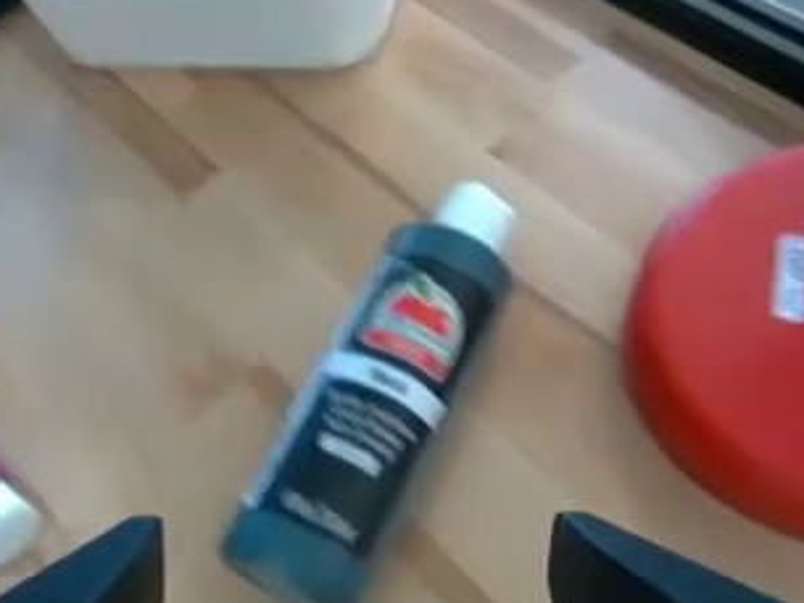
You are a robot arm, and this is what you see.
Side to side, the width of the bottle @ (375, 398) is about 4.5 cm.
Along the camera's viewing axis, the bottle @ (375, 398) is 27.4 cm out.
